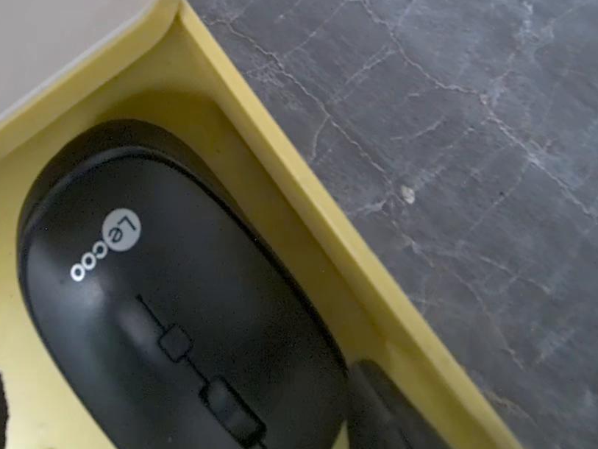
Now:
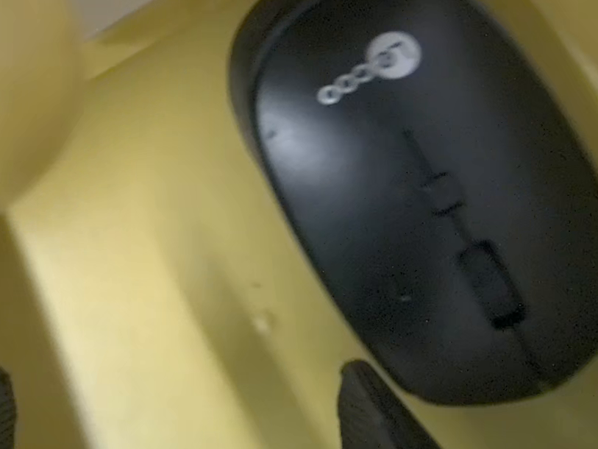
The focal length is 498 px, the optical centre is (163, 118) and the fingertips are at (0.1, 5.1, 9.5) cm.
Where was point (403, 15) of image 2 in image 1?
[128, 192]
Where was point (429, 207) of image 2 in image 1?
[168, 356]
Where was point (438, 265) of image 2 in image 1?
[186, 402]
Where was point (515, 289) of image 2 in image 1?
[251, 412]
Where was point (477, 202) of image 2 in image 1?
[204, 346]
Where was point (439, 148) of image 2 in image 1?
[165, 306]
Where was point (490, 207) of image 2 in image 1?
[216, 349]
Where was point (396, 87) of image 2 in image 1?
[127, 257]
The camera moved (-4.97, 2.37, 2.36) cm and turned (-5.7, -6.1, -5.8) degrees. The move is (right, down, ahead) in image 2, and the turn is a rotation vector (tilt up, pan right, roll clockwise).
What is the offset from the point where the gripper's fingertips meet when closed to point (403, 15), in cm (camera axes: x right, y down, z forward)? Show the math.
Match in image 1: (128, 192)
Lens distortion: small
Without the rotation = (128, 192) rotated by (5.7, 6.1, 5.8) degrees = (176, 141)
Shift in x = 176 - 403 = -227 px
Pixels from centre = 176 - 163 = 13 px
Depth = (focal length * move right - pixels from centre * move ahead) / shift = (498 * (-4.97) - 13 * 2.36) / (-227) = (-2475.06 - 30.68) / (-227) = -2505.74 / (-227) = 11.0 cm
Right of the camera: about 5.4 cm
Down from the camera: about -2.1 cm
From the fingertips = (right, down, depth) - fingertips = (5.4, -2.1, 11.0) - (0.1, 5.1, 9.5) = (5.3, -7.2, 1.5) cm
Would closing now pinch that exact spot? no
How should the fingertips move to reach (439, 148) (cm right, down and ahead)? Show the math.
Match in image 1: (165, 306)
Lens distortion: small
Without the rotation = (165, 306) rotated by (5.7, 6.1, 5.8) degrees = (201, 254)
Shift in x = 201 - 439 = -238 px
Pixels from centre = 201 - 163 = 38 px
Depth = (focal length * move right - pixels from centre * move ahead) / shift = (498 * (-4.97) - 38 * 2.36) / (-238) = (-2475.06 - 89.68) / (-238) = -2564.74 / (-238) = 10.8 cm
Right of the camera = (x - centre x) * depth / focal length = (439 - 163) * 10.8 / 498 = 6.0 cm
Down from the camera = (y - centre y) * depth / focal length = (148 - 118) * 10.8 / 498 = 0.7 cm
From the fingertips = (right, down, depth) - fingertips = (6.0, 0.7, 10.8) - (0.1, 5.1, 9.5) = (5.9, -4.4, 1.3) cm
Would closing now pinch that exact spot? no
